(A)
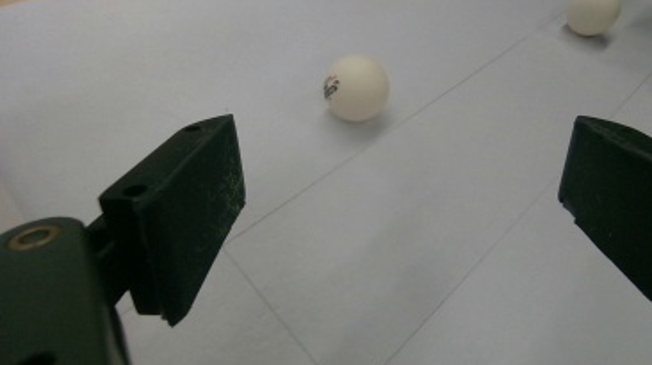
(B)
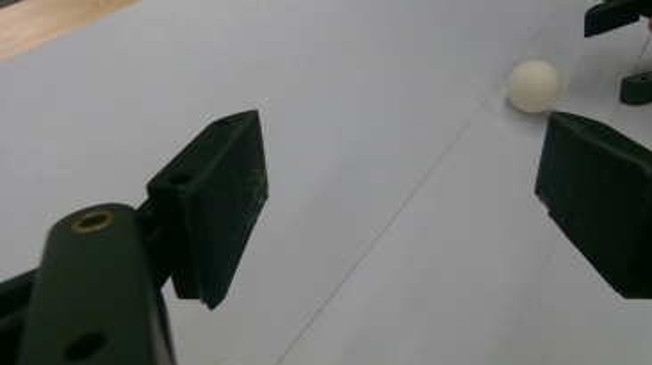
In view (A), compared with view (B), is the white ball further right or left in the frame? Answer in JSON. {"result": "left"}
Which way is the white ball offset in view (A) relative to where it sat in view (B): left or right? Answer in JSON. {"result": "left"}
